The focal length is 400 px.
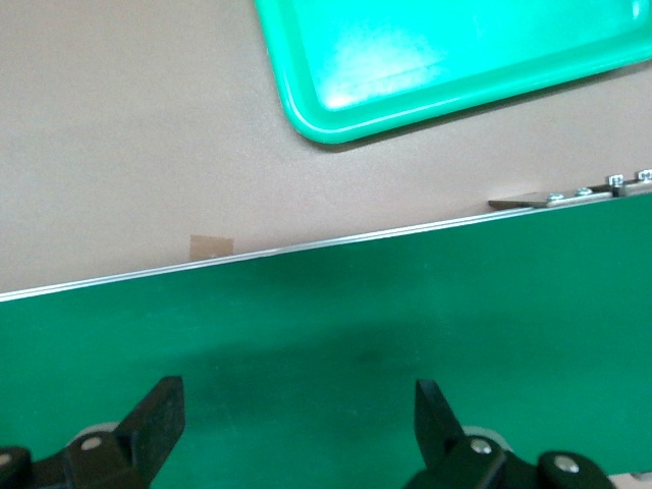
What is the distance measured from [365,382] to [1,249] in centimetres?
26.3

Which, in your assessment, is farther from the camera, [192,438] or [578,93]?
[578,93]

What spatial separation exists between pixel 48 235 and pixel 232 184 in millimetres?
134

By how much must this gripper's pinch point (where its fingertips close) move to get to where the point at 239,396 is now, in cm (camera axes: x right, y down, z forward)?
(-3.6, 2.0, 4.4)

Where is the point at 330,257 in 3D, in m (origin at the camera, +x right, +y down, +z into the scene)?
(0.001, 0.005, 0.196)

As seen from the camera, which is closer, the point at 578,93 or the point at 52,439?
the point at 52,439

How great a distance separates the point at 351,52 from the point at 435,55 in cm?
5.3

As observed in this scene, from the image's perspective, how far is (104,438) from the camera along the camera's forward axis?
0.354 feet

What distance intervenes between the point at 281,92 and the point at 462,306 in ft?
0.513

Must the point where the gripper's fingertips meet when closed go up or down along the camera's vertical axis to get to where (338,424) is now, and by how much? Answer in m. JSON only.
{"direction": "down", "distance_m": 0.035}

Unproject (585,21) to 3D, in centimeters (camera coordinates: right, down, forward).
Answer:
(16.0, -14.0, 24.3)

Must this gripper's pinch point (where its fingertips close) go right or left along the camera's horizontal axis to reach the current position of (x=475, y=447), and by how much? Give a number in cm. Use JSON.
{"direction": "right", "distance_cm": 4.9}

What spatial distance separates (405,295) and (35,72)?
0.272 metres

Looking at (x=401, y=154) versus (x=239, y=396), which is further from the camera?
(x=401, y=154)

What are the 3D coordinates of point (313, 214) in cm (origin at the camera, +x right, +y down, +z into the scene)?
(-1.0, -2.1, 26.4)

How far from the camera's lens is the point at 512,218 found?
193 mm

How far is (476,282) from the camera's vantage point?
0.648 ft

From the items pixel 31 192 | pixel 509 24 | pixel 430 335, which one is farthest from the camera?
pixel 31 192

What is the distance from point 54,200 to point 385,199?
22.4 centimetres

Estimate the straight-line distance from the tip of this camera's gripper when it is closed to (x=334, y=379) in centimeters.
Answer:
4.5

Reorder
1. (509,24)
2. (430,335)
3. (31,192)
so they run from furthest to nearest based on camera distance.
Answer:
(31,192), (509,24), (430,335)

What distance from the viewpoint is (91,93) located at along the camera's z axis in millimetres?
254

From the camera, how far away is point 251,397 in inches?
8.16

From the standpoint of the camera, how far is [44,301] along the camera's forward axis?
0.201 metres

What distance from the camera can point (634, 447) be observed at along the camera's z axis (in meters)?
0.210

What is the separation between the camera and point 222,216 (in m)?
0.265

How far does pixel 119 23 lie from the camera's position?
0.813ft
